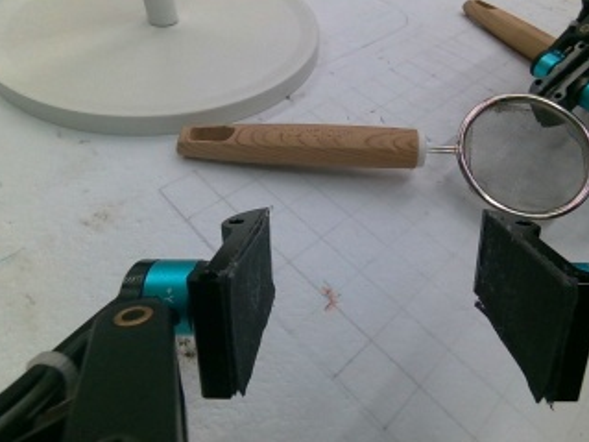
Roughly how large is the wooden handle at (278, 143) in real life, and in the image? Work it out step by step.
Physical span ~ 11.9 cm
Endpoints: (178, 141), (419, 148)
Apparent span = sqrt((419 - 178)**2 + (148 - 141)**2) = 241 px
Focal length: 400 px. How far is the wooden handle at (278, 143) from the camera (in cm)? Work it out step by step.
Depth = focal length * physical span / apparent span = 400 * 11.9 / 241 = 19.8 cm
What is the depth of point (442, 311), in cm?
16.5
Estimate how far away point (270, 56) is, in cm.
25.4
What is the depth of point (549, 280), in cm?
7.3
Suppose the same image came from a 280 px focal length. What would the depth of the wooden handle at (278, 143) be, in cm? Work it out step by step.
Depth = focal length * physical span / apparent span = 280 * 11.9 / 241 = 13.8 cm
